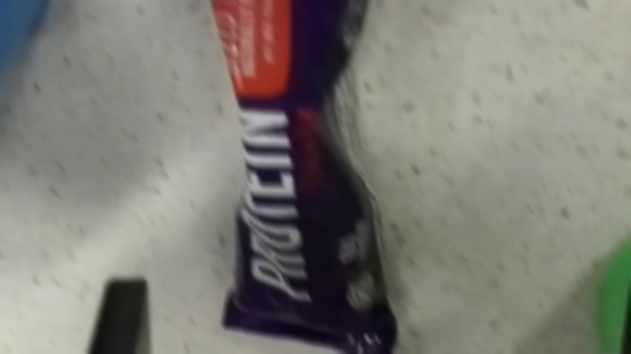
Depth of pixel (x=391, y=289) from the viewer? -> 245 mm
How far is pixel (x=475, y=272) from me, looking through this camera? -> 242 mm
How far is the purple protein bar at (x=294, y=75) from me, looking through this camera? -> 178 mm
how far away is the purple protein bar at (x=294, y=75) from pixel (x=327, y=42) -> 9 mm
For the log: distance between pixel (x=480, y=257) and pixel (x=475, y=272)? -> 5 mm
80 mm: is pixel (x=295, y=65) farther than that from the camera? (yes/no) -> yes
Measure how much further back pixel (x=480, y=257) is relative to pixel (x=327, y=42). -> 63 mm
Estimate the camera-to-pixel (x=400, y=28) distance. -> 209 mm
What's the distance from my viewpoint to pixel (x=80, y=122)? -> 222 mm
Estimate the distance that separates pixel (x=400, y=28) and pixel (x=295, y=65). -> 42 mm
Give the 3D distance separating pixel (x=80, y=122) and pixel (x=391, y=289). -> 95 mm
